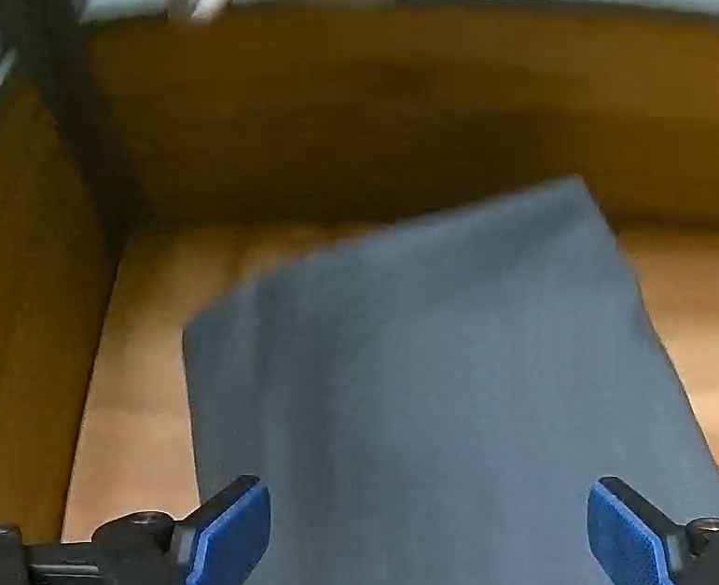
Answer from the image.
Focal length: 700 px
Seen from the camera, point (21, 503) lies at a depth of 26 cm.
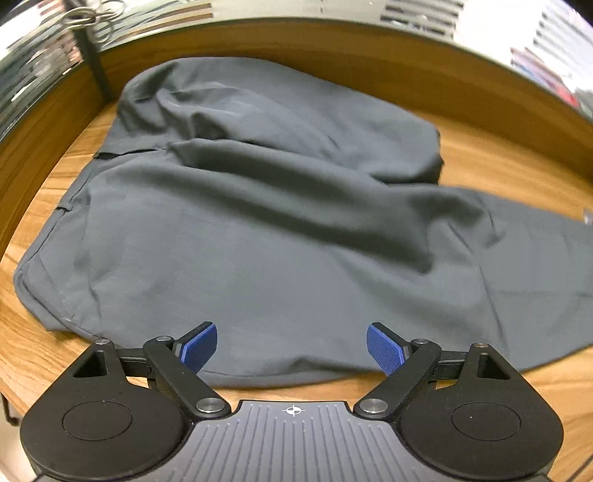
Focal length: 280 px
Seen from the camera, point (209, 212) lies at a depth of 25 cm.
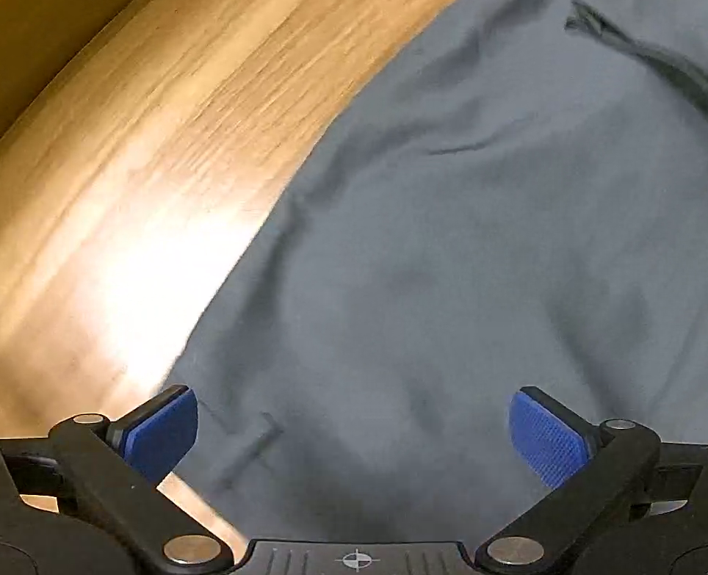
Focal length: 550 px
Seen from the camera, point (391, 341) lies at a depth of 24 cm.
